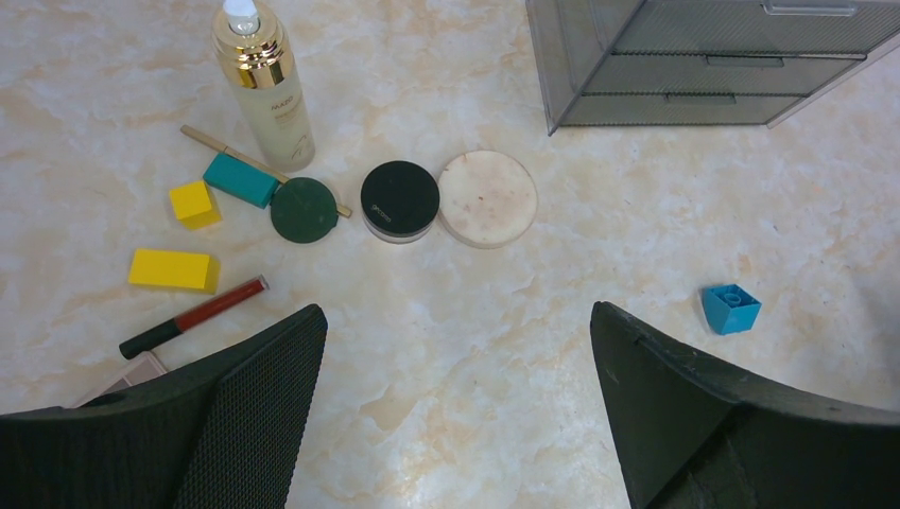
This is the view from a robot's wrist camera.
the blue cube distance along gripper axis (cm) = 13.3
distance camera to the beige disc (cm) = 38.9
the blue cube side relative to gripper (left/right) = right
the beige disc L-R distance from jaws (cm) = right: 2.5
